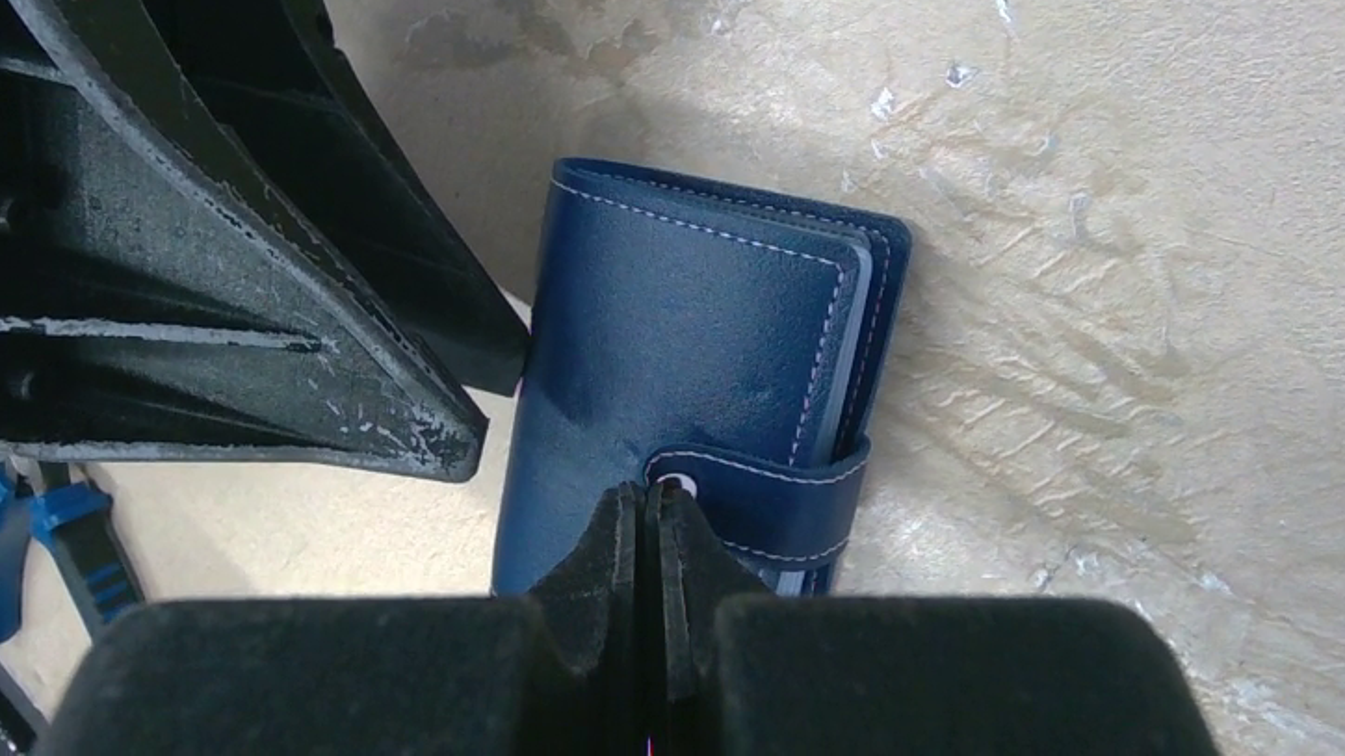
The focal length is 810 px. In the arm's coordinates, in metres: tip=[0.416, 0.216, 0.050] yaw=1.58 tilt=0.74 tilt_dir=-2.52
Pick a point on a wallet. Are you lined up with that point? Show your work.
Wallet: at (714, 309)
Going straight down, the gripper lands at: (732, 454)
Offset right in the image ≈ 0.008 m, ignoring height (the point only appears left of the landing spot because of the viewpoint)
Offset up in the image ≈ 0.037 m
Image right, in the arm's axes = (cos(yaw), sin(yaw)) = (cos(1.58), sin(1.58)) = (-0.009, 1.000)
Image up, in the arm's axes = (-sin(yaw), cos(yaw)) = (-1.000, -0.009)
Move = offset right · image right + offset up · image up = 0.008 · (-0.009, 1.000) + 0.037 · (-1.000, -0.009) = (-0.037, 0.008) m
Target = tip + move = (0.416, 0.216) + (-0.037, 0.008) = (0.379, 0.224) m
Length of the move = √((-0.037)² + 0.008²) = 0.038 m
Lined up (within 0.02 m)? 0.038 ≥ 0.02, so no
